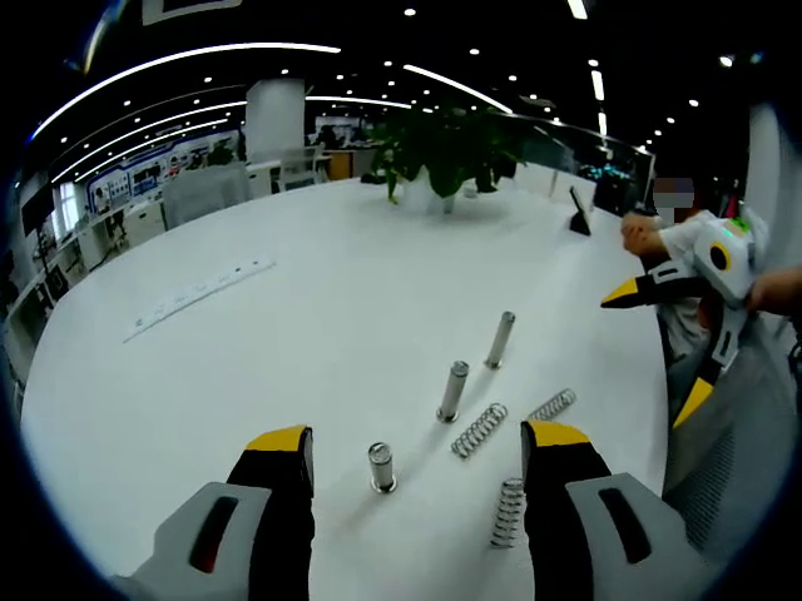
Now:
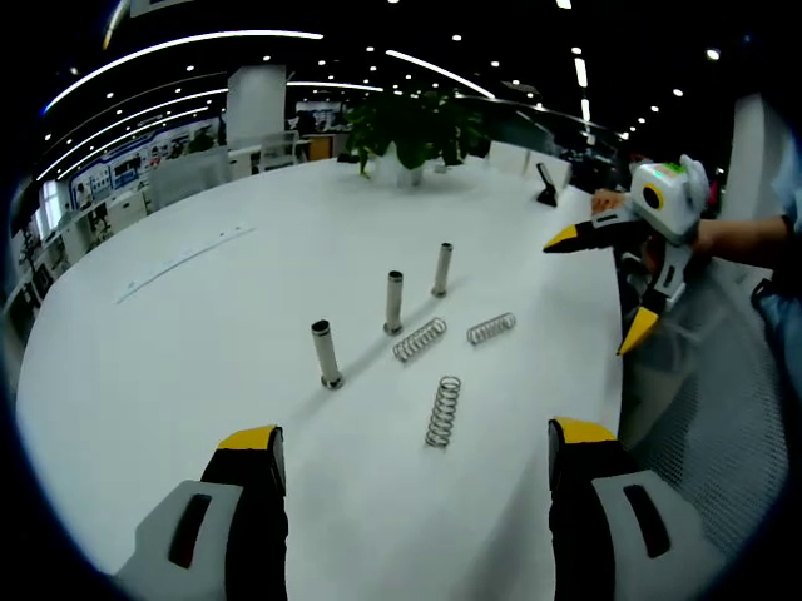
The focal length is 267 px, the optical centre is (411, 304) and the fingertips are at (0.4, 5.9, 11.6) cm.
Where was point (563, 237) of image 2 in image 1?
[623, 292]
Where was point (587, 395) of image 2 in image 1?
[635, 469]
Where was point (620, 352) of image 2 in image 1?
[674, 424]
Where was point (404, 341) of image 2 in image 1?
[462, 436]
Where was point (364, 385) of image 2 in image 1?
[420, 487]
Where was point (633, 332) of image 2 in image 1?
[689, 405]
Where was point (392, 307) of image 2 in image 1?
[451, 396]
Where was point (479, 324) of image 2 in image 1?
[539, 407]
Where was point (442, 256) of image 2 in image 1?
[502, 327]
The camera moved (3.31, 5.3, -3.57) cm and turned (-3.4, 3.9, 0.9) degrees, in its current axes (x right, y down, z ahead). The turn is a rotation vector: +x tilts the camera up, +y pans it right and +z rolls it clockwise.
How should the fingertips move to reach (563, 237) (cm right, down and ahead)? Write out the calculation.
Same point in image 1: (623, 292)
Lens distortion: too large to triangulate
Estimated depth ≈ 26.7 cm
Right of the camera ≈ 17.6 cm
Down from the camera ≈ -7.8 cm
Offset = (right, down, depth) − fingertips = (17.6, -7.8, 26.7) − (0.4, 5.9, 11.6) = (17.2, -13.7, 15.1) cm
Between the fingers? no
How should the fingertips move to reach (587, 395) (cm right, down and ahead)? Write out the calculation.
Same point in image 1: (635, 469)
Lens distortion: too large to triangulate
Estimated depth ≈ 19.3 cm
Right of the camera ≈ 15.9 cm
Down from the camera ≈ 8.2 cm
Offset = (right, down, depth) − fingertips = (15.9, 8.2, 19.3) − (0.4, 5.9, 11.6) = (15.5, 2.3, 7.7) cm
Between the fingers? no
